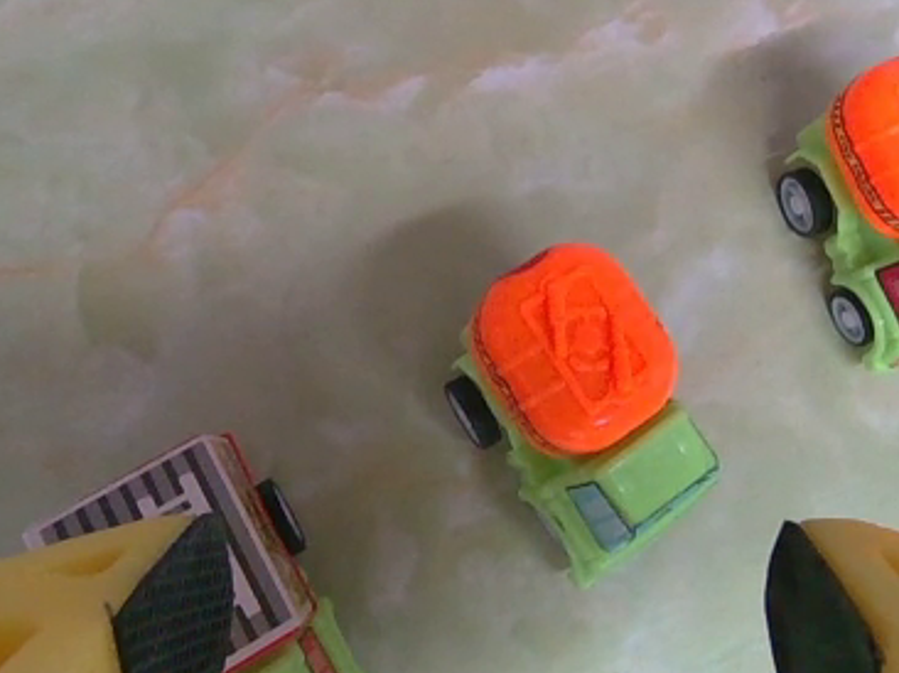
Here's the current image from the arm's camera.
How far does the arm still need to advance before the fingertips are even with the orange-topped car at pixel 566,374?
0.040 m
